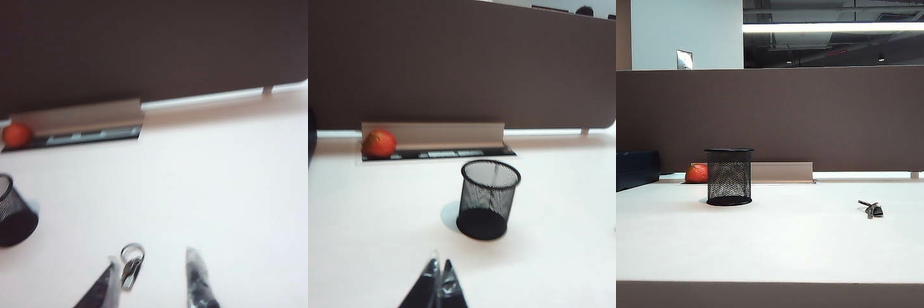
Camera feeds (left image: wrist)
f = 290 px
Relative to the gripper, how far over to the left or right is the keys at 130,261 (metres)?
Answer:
left by 0.071 metres
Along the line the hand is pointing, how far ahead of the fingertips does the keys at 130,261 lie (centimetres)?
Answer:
approximately 22.5 centimetres
